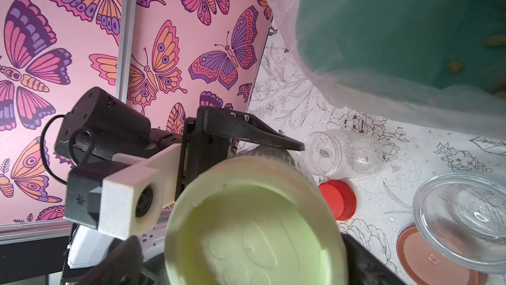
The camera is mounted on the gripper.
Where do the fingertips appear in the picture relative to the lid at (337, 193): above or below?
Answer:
below
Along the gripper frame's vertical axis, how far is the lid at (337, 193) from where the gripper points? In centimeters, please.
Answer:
down: 16.7 centimeters
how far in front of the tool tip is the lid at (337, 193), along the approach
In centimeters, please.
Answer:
approximately 22.2 centimeters
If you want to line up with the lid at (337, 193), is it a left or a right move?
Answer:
right
